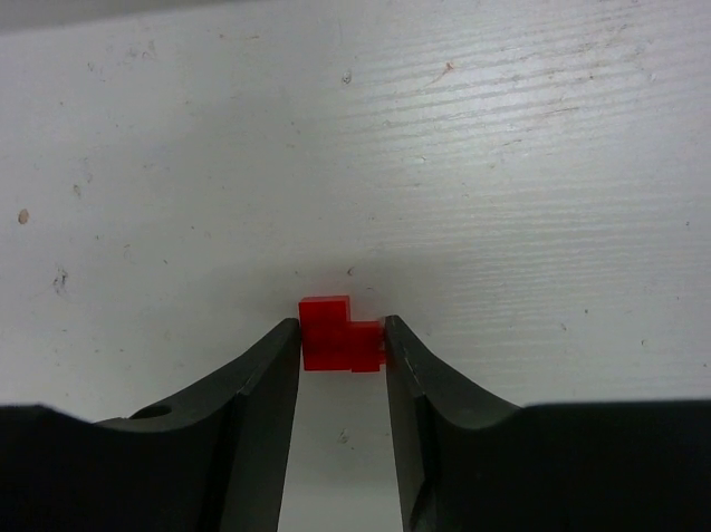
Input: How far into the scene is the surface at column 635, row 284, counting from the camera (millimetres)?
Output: approximately 142 millimetres
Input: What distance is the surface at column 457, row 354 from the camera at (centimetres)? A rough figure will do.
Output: approximately 15 centimetres
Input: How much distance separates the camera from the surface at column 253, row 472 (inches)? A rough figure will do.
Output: approximately 3 inches
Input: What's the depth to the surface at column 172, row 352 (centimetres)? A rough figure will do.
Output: approximately 16 centimetres
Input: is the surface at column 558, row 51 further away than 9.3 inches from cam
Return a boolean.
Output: false
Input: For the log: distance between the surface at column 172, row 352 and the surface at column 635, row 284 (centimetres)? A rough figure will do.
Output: approximately 16 centimetres
